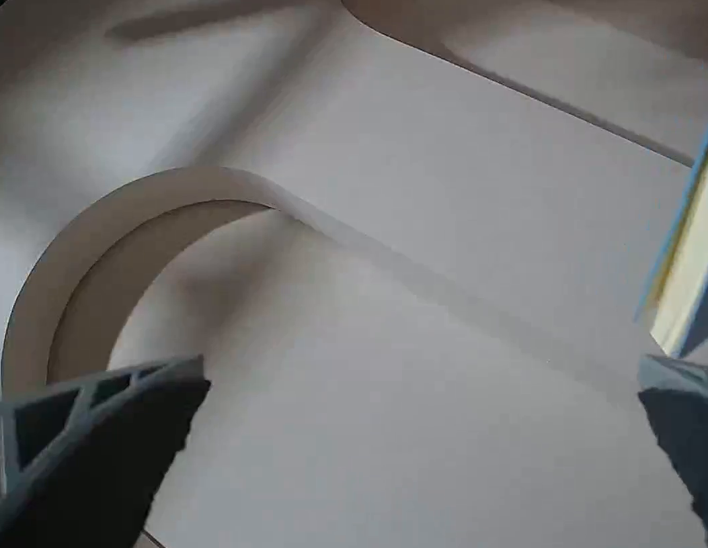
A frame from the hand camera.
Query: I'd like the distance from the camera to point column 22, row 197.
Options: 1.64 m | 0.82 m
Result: 1.64 m
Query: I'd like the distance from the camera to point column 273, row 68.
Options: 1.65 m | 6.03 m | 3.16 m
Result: 1.65 m
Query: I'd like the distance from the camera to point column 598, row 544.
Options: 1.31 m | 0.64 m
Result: 1.31 m
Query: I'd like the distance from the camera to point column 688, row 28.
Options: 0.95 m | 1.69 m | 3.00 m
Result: 1.69 m
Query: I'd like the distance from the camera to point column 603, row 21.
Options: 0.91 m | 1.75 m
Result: 1.75 m
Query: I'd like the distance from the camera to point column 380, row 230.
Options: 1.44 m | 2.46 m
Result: 1.44 m
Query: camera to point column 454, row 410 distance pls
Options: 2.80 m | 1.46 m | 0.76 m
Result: 1.46 m
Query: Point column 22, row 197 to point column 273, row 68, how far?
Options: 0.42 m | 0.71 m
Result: 0.71 m
